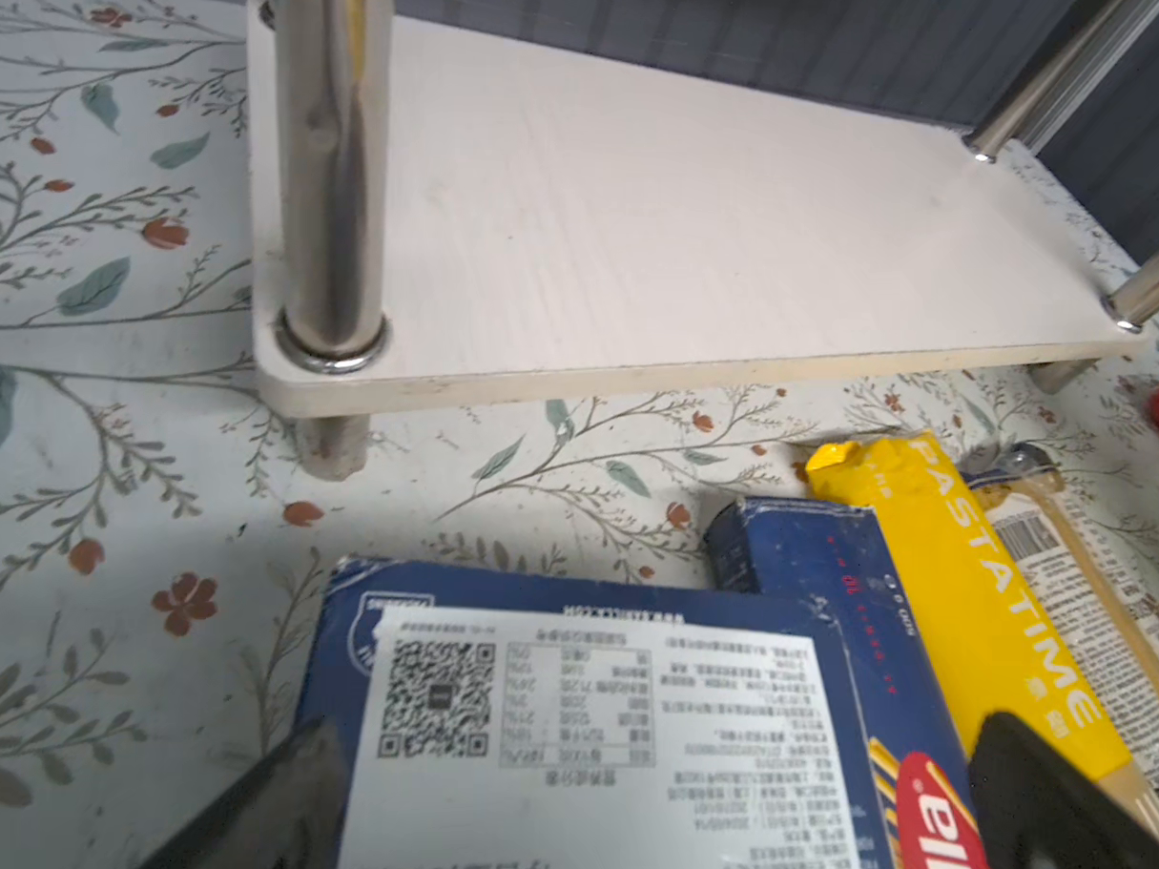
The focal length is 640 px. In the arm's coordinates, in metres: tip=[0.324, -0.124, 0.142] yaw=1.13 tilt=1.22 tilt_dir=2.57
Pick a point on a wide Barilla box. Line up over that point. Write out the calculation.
Wide Barilla box: pixel (609, 747)
Spot straight below the gripper: (561, 829)
Gap right in the picture: about 0.009 m
Gap up in the picture: about 0.015 m
Picture right, in the arm's axes = (cos(yaw), sin(yaw)) = (cos(1.13), sin(1.13)) = (0.427, 0.904)
Picture up, in the arm's axes = (-sin(yaw), cos(yaw)) = (-0.904, 0.427)
Move = gap right * picture right + gap up * picture up = 0.009 * (0.427, 0.904) + 0.015 * (-0.904, 0.427) = (-0.010, 0.015) m
New position = tip + move = (0.324, -0.124) + (-0.010, 0.015) = (0.314, -0.109) m
Distance to move = sqrt((-0.010)^2 + 0.015^2) = 0.018 m
Already lined up (within 0.02 m)? 0.018 < 0.02, so yes
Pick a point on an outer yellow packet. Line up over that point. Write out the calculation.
Outer yellow packet: pixel (1003, 659)
Spot straight below the gripper: (561, 829)
Gap right in the picture: about 0.193 m
Gap up in the picture: about 0.072 m
Picture right, in the arm's axes = (cos(yaw), sin(yaw)) = (cos(1.13), sin(1.13)) = (0.427, 0.904)
Picture up, in the arm's axes = (-sin(yaw), cos(yaw)) = (-0.904, 0.427)
Move = gap right * picture right + gap up * picture up = 0.193 * (0.427, 0.904) + 0.072 * (-0.904, 0.427) = (0.017, 0.205) m
New position = tip + move = (0.324, -0.124) + (0.017, 0.205) = (0.341, 0.081) m
Distance to move = sqrt(0.017^2 + 0.205^2) = 0.206 m
Already lined up (within 0.02 m)? 0.206 >= 0.02, so no
